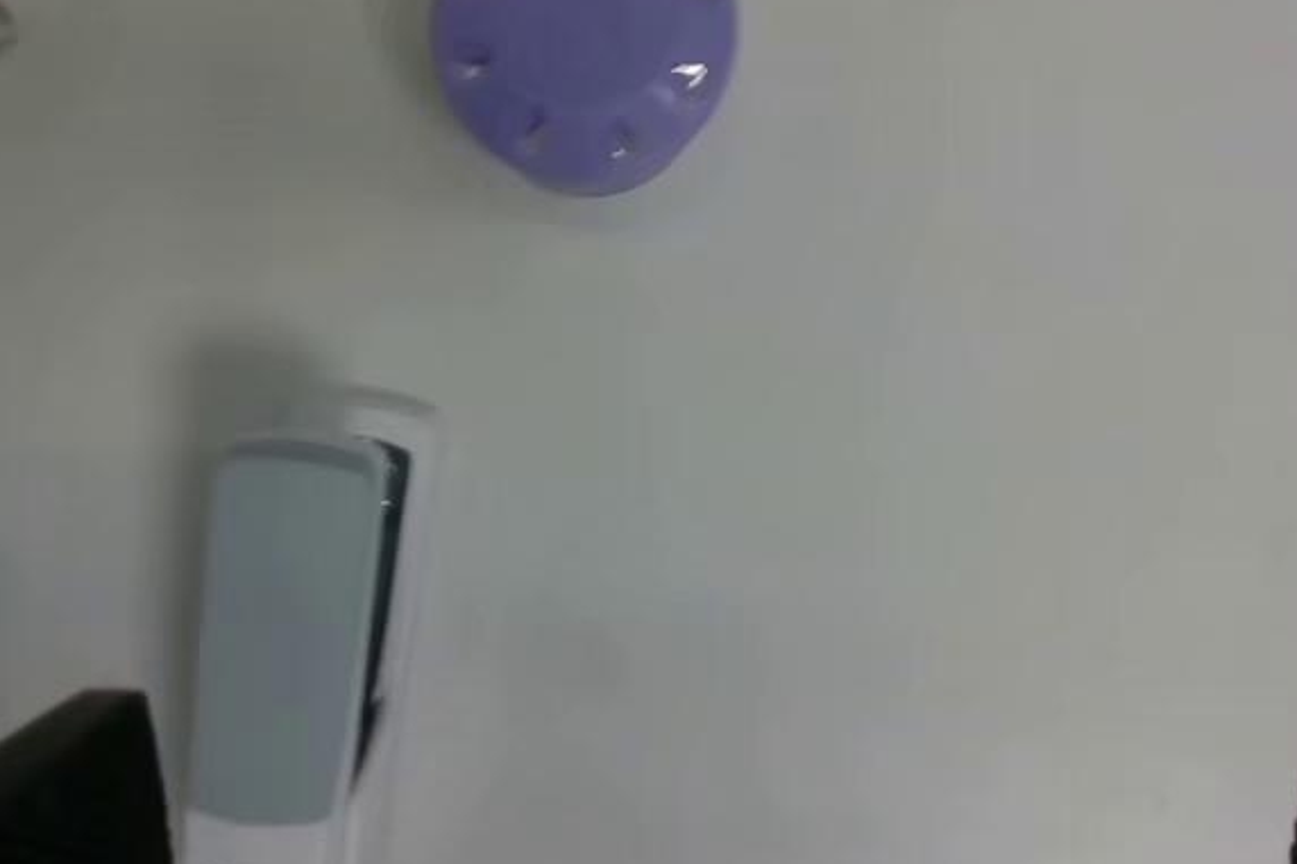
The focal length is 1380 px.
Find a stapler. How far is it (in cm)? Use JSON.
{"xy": [289, 679], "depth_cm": 32.2}
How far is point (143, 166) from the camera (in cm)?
38.7
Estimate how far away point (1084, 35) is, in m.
0.41
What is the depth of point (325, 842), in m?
0.34
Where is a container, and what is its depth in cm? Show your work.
Location: (579, 39)
Edges: (431, 47), (735, 47)
Size in pixels = 735 - 431 = 304 px
Actual size ≈ 7.4 cm
Distance from the camera = focal length · actual size / size in pixels = 1380 · 7.4 / 304 = 33.6 cm
